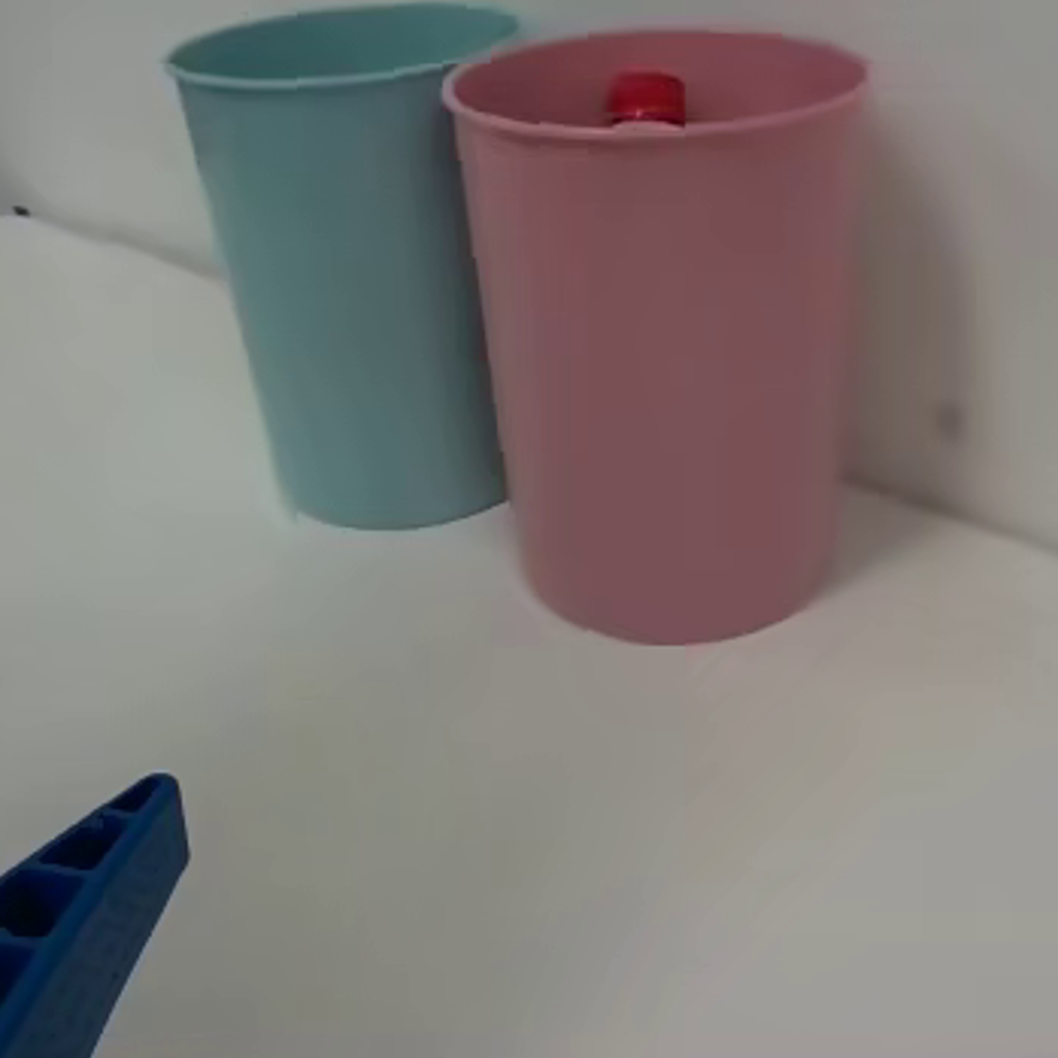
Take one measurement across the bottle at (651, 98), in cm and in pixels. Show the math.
Real span ≈ 3.3 cm
Edges: (607, 98), (683, 98)
Span in pixels = 683 − 607 = 76 px
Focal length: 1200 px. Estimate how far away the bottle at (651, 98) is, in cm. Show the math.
Distance = focal length × real span / span in pixels = 1200 × 3.3 / 76 = 52.1 cm
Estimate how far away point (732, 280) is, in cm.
42.3
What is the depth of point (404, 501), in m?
0.577
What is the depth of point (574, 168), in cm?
40.1
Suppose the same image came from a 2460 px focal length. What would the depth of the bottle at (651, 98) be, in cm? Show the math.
Distance = focal length × real span / span in pixels = 2460 × 3.3 / 76 = 106.8 cm
